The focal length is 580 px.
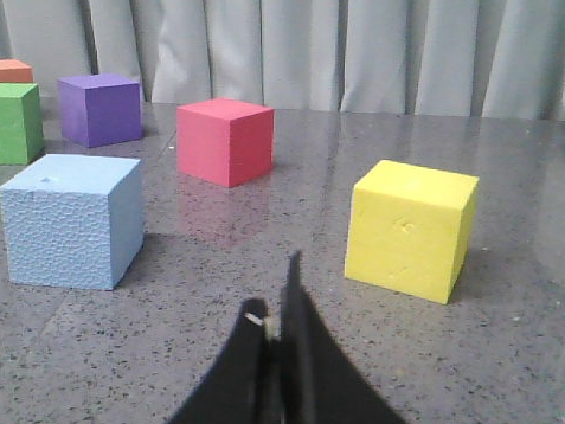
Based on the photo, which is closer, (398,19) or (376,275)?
(376,275)

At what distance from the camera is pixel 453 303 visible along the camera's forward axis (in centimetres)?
33.9

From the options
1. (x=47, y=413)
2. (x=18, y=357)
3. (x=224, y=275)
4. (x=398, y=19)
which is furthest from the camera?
(x=398, y=19)

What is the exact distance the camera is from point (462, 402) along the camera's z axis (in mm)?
265

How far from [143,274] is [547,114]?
2.054ft

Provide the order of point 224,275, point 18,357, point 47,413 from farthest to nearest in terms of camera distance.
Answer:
1. point 224,275
2. point 18,357
3. point 47,413

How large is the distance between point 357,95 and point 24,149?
42.2 cm

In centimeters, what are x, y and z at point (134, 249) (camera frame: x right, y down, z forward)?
(-9.3, 2.3, 36.7)

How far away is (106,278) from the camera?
1.087ft

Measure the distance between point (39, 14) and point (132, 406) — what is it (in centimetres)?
62.1

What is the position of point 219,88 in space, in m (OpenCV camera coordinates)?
(-0.084, -0.167, 0.775)

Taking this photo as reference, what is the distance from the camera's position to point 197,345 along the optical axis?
0.291 metres

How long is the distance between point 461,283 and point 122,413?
0.213 metres

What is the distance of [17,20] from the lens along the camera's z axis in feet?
2.362

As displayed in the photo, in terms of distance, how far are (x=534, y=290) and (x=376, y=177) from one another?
0.382ft

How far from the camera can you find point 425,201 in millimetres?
322

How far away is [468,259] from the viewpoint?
390 mm

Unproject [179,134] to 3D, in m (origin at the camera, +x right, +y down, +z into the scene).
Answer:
(-0.091, -0.068, 0.507)

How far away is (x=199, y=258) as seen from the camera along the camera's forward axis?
1.229 ft

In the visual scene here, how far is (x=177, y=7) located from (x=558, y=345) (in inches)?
23.22

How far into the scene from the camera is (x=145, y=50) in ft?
2.497

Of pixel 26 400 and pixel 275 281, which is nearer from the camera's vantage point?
pixel 26 400

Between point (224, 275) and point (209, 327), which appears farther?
point (224, 275)
